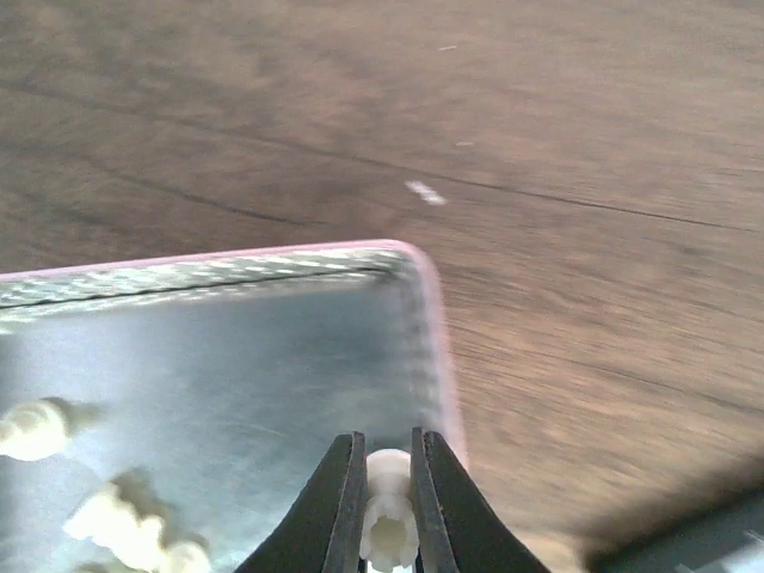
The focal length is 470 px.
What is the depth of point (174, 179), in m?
0.18
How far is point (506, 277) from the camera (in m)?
0.20
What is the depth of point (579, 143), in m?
0.21
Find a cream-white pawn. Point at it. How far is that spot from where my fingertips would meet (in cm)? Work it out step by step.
Where the fingertips would meet: at (389, 461), depth ≈ 9.5 cm
Cream-white pawn: at (36, 429), depth ≈ 15.3 cm
Ahead = object depth − fingertip depth = 15.3 − 9.5 = 5.8 cm
Right of the fingertips ≈ -11.6 cm
Down from the fingertips ≈ 1.1 cm
Straight-line distance = √(ahead² + right² + down²) = √(5.8² + (-11.6)² + 1.1²) = 13.0 cm
